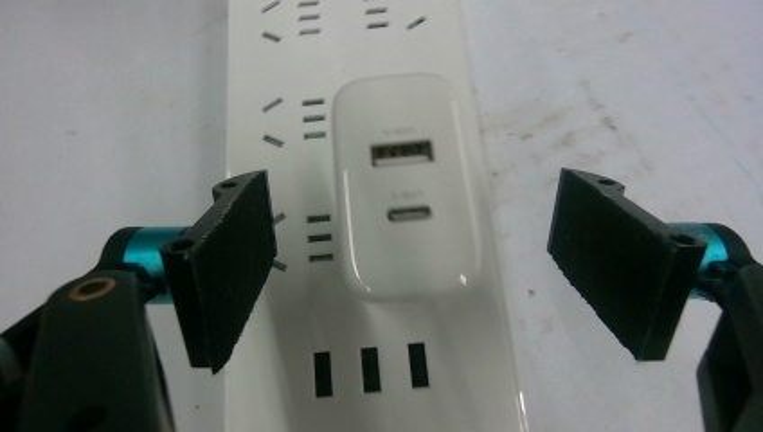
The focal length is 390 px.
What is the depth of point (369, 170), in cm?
13.0
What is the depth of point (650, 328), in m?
0.075
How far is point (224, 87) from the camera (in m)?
0.173
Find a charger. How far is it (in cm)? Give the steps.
Pixel: (409, 189)
Endpoints: (388, 76), (419, 296)
Size in the image = sqrt((419 - 388)^2 + (296 - 76)^2) = 222 px
Actual size ≈ 7.7 cm
Distance = focal length * actual size / size in the image = 390 * 7.7 / 222 = 13.5 cm
